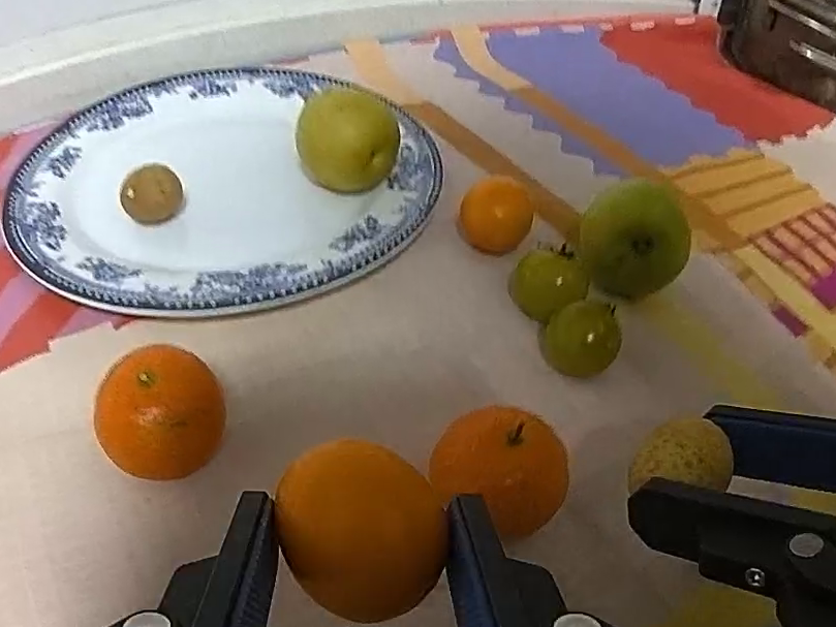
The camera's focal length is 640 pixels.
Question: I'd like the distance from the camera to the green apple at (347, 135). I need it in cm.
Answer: About 27.3 cm.

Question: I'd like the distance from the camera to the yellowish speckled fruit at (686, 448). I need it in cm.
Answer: About 13.8 cm.

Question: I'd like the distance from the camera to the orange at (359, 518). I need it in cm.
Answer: About 11.0 cm.

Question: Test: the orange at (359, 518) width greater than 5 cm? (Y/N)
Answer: N

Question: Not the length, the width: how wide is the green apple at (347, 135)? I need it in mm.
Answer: I'd estimate 48 mm.

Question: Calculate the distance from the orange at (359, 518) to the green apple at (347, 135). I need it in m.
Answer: Somewhere around 0.206 m.

